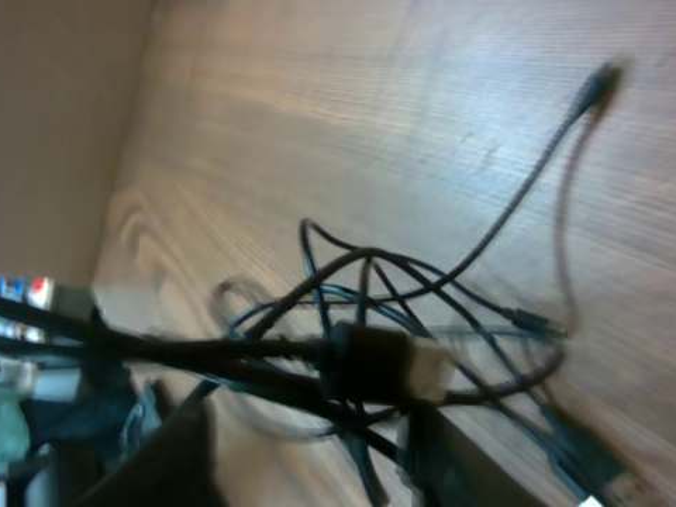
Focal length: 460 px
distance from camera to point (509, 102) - 248 mm
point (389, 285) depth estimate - 297 mm
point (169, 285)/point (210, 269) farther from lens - point (169, 285)
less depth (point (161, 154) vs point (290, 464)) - point (290, 464)
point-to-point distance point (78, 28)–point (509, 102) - 751 mm
